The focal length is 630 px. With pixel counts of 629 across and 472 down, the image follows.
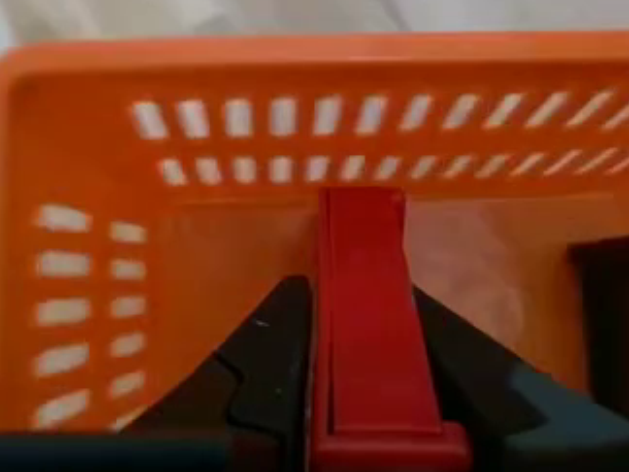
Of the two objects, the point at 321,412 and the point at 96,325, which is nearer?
the point at 321,412

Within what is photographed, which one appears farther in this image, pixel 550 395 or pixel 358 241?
pixel 358 241

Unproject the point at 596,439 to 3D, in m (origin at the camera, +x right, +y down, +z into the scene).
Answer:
(0.026, 0.018, 0.060)

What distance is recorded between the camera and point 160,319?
0.434 ft

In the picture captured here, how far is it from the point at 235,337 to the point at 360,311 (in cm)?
1.7

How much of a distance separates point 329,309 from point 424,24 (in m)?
0.09

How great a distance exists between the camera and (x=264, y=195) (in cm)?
13.2

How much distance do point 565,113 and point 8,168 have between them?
8.3 cm

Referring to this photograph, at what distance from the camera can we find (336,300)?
3.38 inches

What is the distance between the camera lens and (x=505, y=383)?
7.1 cm

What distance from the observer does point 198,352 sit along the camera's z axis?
0.440 ft

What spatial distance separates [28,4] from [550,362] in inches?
5.58

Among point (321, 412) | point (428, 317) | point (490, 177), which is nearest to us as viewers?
point (321, 412)

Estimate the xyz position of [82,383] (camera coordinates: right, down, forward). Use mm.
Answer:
(-37, 23, 101)

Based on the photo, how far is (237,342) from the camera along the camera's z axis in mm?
80

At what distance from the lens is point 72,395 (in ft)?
0.33

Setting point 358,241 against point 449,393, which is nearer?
point 449,393

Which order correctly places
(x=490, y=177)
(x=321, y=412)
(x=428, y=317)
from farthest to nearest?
(x=490, y=177), (x=428, y=317), (x=321, y=412)

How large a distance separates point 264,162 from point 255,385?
0.176 ft

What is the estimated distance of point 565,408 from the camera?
66mm

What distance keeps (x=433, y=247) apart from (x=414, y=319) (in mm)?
59

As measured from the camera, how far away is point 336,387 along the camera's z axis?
72mm

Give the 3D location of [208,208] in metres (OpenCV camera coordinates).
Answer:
(-0.023, -0.006, 0.136)
